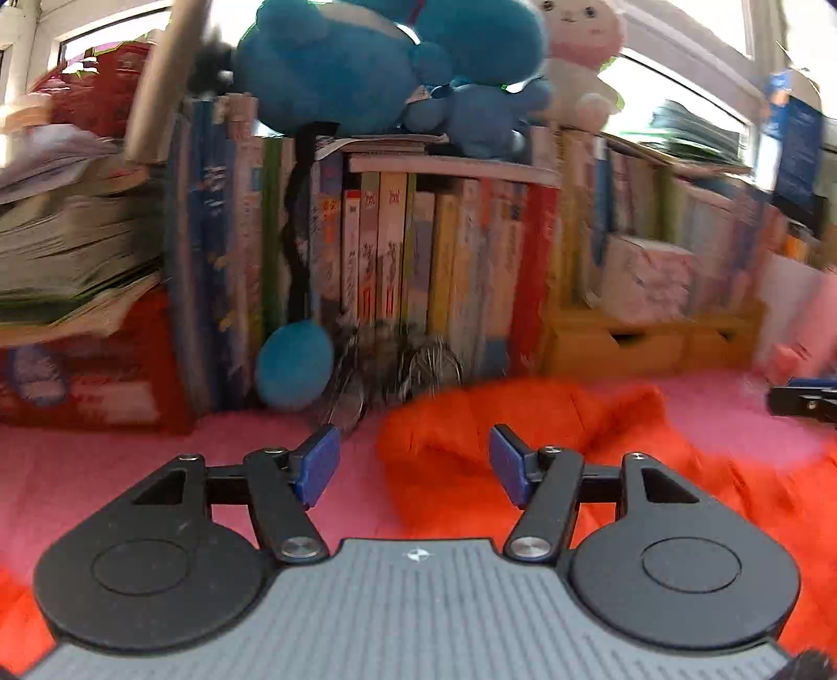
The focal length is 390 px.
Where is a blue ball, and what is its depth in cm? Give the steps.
Position in the image: (294, 362)
Endpoints: (261, 349), (327, 382)
Apparent size = √((327 − 261)² + (382 − 349)²) = 74 px
Actual size ≈ 6.4 cm
Depth = focal length × actual size / apparent size = 390 × 6.4 / 74 = 33.7 cm
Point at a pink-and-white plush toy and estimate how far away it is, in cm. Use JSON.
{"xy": [585, 31], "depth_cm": 31.9}
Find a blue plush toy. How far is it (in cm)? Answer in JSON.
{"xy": [481, 119], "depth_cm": 32.3}
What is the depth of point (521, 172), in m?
0.333
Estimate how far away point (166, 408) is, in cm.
30.6
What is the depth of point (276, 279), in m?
0.319
